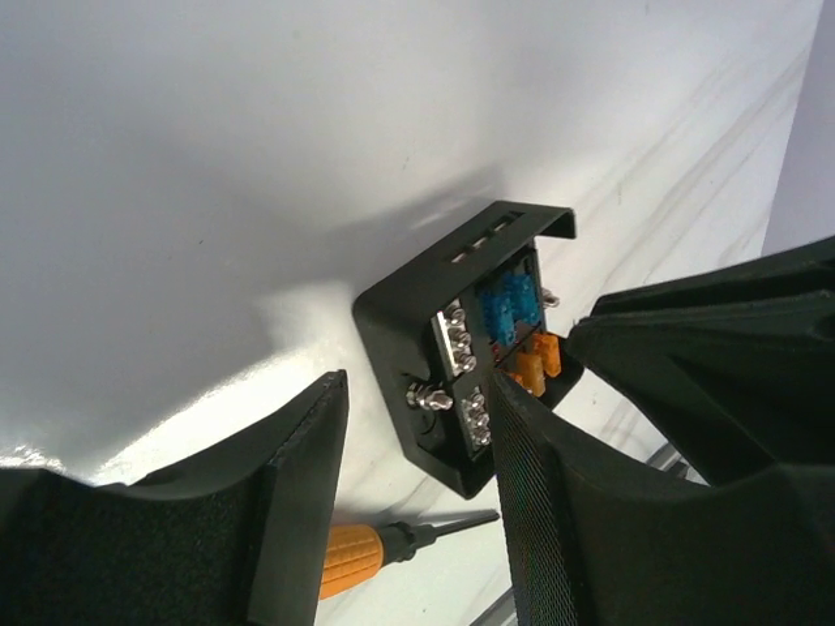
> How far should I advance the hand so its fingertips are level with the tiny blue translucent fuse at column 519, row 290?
4.2 cm
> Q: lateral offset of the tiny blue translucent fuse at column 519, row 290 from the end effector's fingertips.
4.3 cm to the right
